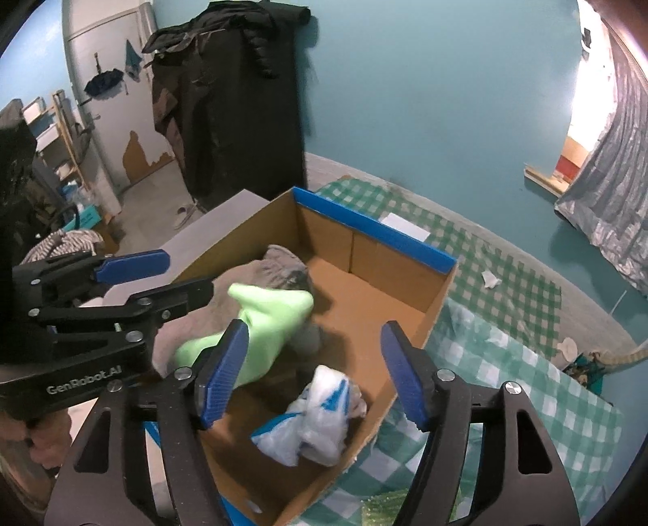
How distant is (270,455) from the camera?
6.15 inches

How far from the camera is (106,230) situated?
4.609 feet

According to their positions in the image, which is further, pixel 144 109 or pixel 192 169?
pixel 144 109

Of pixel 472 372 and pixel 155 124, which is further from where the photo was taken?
pixel 155 124

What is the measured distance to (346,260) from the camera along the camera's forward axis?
34.6 cm

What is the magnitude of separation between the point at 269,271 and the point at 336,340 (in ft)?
0.382

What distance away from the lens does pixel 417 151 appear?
84.0 cm

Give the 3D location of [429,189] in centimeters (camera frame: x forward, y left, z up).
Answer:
(91.3, -47.2, 29.5)

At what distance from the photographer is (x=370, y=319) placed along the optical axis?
1.019 ft

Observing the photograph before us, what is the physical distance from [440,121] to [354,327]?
2.622 ft

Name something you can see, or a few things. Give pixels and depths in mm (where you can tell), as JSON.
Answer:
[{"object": "open cardboard box", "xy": [377, 235], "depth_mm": 277}, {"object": "white paper", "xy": [405, 227]}, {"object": "textured green cloth", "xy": [385, 502]}, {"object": "blurred grey sock roll", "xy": [310, 338], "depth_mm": 269}, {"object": "green checked cloth", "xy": [506, 364], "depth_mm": 245}, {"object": "light green cloth", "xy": [267, 324], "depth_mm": 192}]

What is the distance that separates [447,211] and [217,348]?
1024 mm

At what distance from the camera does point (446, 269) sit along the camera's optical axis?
0.783ft

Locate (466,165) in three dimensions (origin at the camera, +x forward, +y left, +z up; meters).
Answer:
(0.732, -0.551, 0.347)

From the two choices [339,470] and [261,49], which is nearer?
[339,470]

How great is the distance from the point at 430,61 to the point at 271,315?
2.941ft

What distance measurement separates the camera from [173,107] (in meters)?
1.007

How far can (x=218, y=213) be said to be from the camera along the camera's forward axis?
1.549ft
